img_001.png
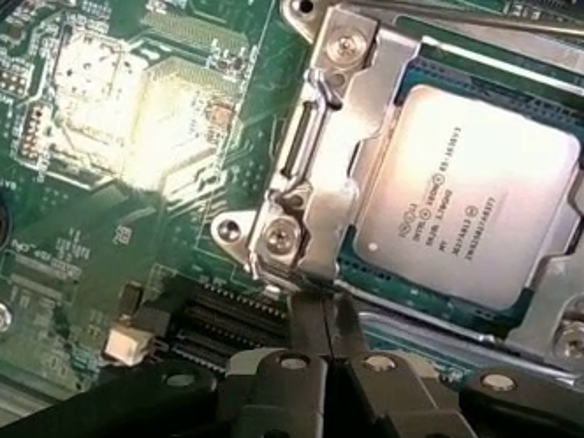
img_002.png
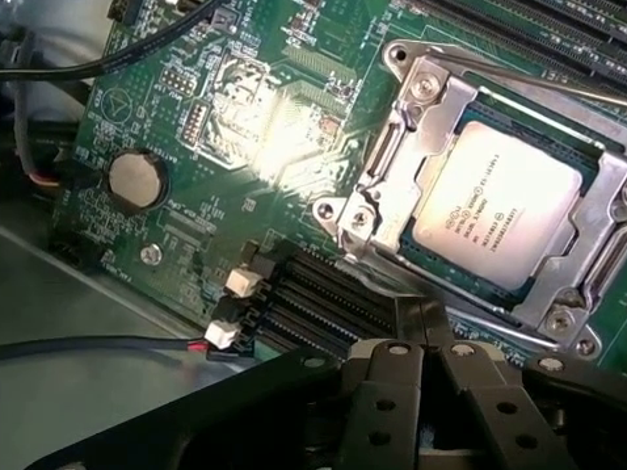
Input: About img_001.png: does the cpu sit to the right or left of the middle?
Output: right
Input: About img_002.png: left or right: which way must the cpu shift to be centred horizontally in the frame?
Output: left
